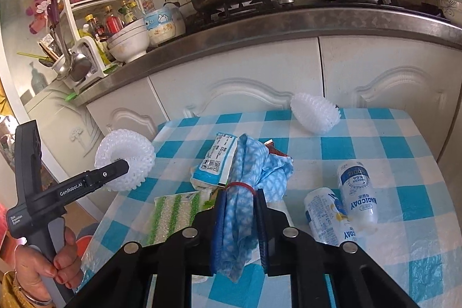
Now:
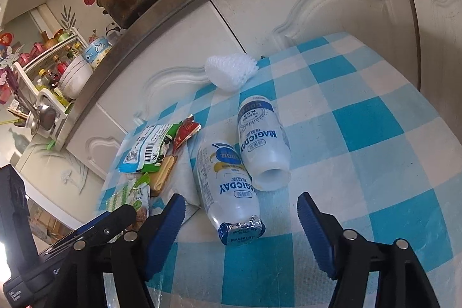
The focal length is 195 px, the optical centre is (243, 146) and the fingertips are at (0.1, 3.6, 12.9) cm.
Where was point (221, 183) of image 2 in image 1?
[344, 230]
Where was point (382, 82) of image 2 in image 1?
[429, 174]
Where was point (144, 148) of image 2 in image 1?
[228, 161]
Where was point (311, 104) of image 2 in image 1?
[382, 175]
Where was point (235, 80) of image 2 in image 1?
[324, 126]
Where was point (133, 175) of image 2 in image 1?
[208, 186]
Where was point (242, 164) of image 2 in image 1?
[347, 214]
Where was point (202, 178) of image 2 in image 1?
[324, 222]
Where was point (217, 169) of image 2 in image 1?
[339, 219]
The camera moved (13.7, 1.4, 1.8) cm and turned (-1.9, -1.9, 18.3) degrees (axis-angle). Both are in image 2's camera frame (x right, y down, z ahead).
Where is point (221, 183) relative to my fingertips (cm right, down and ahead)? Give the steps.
In image 1: (344, 230)
Lens distortion: too large to triangulate
Depth: about 13.7 cm
Right of the camera = (x - centre x) * depth / focal length = (221 - 243) * 13.7 / 195 = -1.5 cm
Down from the camera = (y - centre y) * depth / focal length = (183 - 146) * 13.7 / 195 = 2.6 cm
Offset = (right, down, depth) - fingertips = (-1.5, 2.6, 13.7) - (0.1, 3.6, 12.9) = (-1.6, -1.0, 0.8) cm
If I closed now, would that point be between the fingertips? maybe
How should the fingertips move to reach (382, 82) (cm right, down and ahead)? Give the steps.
In image 1: (429, 174)
Lens distortion: too large to triangulate
Depth: about 16.7 cm
Right of the camera: about 15.5 cm
Down from the camera: about -7.1 cm
Offset = (right, down, depth) - fingertips = (15.5, -7.1, 16.7) - (0.1, 3.6, 12.9) = (15.4, -10.7, 3.8) cm
If I closed now, would that point be between the fingertips? no
